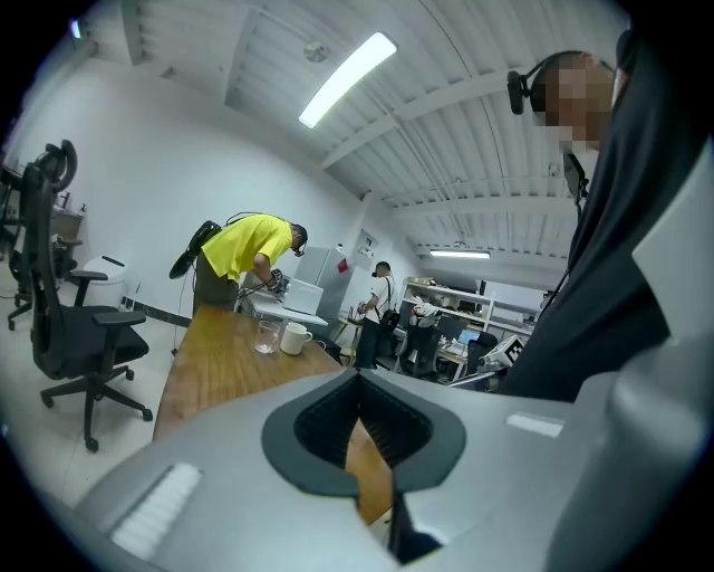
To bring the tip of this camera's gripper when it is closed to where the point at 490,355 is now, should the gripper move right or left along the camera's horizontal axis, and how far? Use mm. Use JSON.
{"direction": "right", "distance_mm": 275}

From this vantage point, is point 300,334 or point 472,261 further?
point 472,261

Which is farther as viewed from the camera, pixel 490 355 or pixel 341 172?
pixel 341 172

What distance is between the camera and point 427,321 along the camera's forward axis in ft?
5.82

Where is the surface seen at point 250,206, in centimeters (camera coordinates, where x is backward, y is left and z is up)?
(-171.6, 125.4, 93.3)

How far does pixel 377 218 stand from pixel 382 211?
19.3 centimetres

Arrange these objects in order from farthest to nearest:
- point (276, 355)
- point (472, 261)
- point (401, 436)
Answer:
point (472, 261) → point (276, 355) → point (401, 436)

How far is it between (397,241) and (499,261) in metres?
2.23

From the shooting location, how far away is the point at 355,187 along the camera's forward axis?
2.66 meters

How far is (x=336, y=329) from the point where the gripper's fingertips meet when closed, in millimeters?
2313

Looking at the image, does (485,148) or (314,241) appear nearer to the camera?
(485,148)

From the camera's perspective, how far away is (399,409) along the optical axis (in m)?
0.07

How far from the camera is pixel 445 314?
10.344 ft

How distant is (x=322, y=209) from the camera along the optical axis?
2339mm

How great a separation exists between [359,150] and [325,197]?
2.716 ft

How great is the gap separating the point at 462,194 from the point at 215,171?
10.354 feet

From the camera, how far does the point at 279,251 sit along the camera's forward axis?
1.08 metres

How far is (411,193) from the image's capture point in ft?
7.84

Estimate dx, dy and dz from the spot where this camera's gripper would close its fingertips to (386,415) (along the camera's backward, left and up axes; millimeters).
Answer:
(30, -10, -20)

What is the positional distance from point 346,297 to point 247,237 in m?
1.87

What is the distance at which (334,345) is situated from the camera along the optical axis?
1720 millimetres

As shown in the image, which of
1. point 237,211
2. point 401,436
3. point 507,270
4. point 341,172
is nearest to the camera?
point 401,436

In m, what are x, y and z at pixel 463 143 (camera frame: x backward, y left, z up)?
(-1.263, -1.127, 1.466)

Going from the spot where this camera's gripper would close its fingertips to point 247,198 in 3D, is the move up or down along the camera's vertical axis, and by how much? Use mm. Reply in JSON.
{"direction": "up", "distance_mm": 1076}

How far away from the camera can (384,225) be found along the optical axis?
9.813 feet

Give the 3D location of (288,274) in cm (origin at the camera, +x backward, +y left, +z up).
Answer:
(-214.0, 88.9, 13.0)

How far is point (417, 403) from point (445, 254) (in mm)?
3401
